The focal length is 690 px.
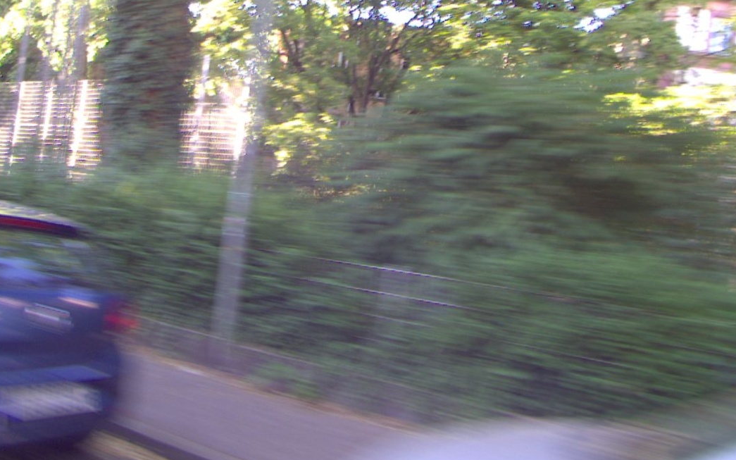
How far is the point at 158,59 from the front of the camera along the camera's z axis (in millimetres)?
9699

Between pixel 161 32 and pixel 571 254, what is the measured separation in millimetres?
6626

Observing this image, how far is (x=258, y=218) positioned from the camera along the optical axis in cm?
683

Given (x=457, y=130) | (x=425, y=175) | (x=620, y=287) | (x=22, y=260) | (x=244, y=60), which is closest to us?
(x=22, y=260)

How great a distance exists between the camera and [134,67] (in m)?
9.58

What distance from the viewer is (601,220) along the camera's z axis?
6603 millimetres

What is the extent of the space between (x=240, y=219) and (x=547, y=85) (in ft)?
9.84

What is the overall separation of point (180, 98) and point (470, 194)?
525cm

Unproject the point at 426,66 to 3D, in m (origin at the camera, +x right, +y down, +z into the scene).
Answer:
(0.62, -1.70, 7.56)

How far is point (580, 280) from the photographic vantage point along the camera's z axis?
17.9 ft

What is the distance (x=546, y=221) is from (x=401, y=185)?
166 centimetres

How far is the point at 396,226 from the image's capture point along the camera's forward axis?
6.96 m

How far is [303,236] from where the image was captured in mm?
6367

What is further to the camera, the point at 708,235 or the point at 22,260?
the point at 708,235

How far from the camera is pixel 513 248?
19.8ft

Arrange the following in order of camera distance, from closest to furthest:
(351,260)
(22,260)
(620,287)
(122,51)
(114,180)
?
(22,260) → (620,287) → (351,260) → (114,180) → (122,51)

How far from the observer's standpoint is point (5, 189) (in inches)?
333

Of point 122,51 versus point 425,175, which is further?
point 122,51

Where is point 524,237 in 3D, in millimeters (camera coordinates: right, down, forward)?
(1291, 60, 5914)

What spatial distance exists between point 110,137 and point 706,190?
657 centimetres

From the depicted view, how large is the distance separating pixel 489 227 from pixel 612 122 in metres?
1.37

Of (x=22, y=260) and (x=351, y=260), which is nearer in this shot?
(x=22, y=260)

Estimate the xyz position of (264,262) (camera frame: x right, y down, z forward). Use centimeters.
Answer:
(-94, 28, 626)
